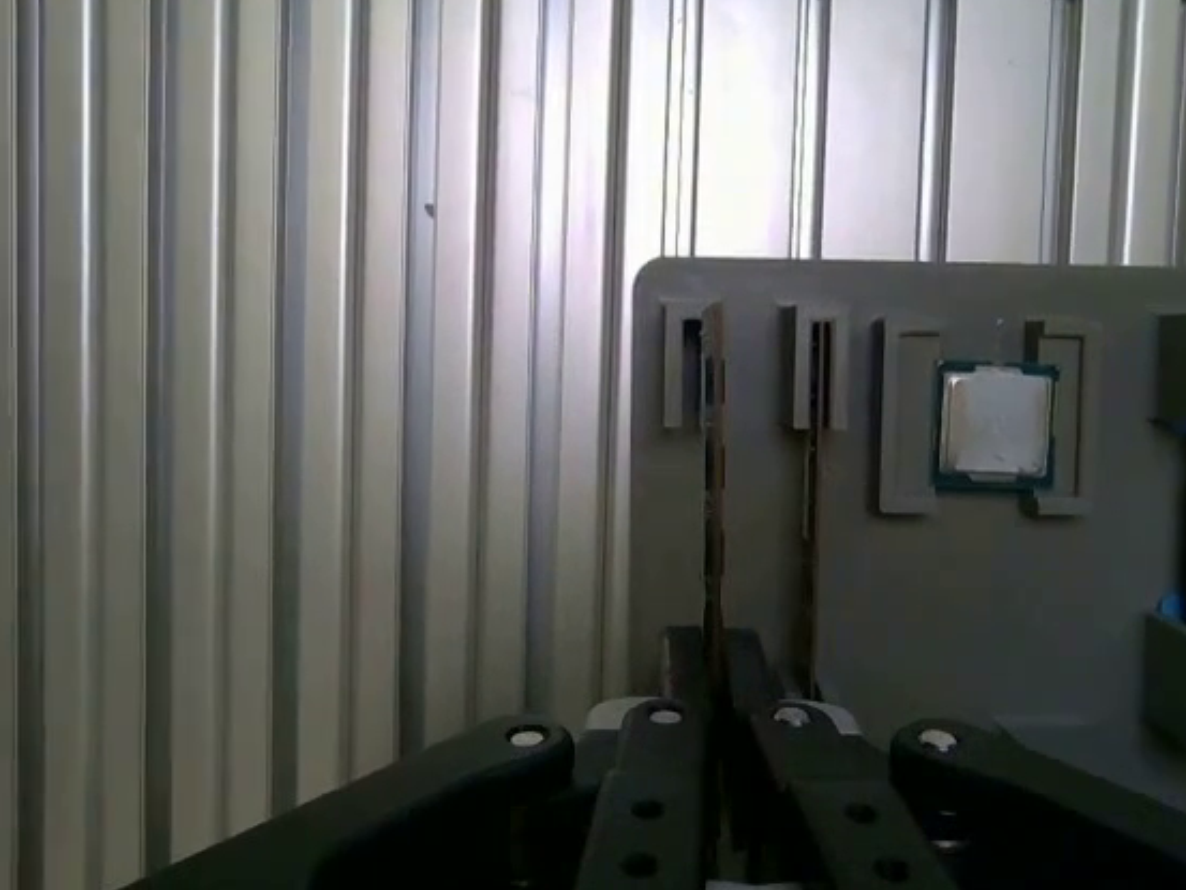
[request] I'm wondering whether the square silver processor at pixel (998, 408) is less wide than 1 cm.
[reply] Nope.
[request] What's the camera's distance to the square silver processor at pixel (998, 408)? A rough figure will do.
[reply] Depth: 24 cm.
